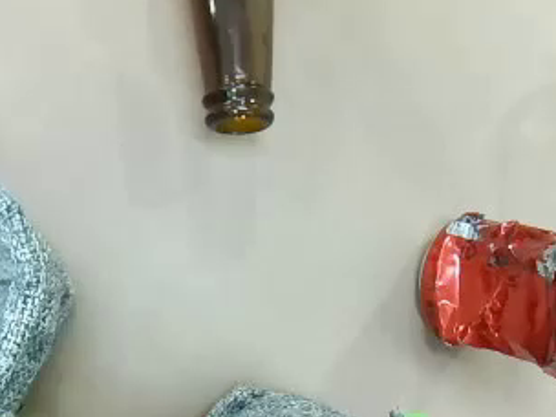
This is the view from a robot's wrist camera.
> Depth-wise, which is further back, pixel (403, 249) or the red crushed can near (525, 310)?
pixel (403, 249)
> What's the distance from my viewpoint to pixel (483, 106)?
12.2 in
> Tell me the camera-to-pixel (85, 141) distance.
10.1 in
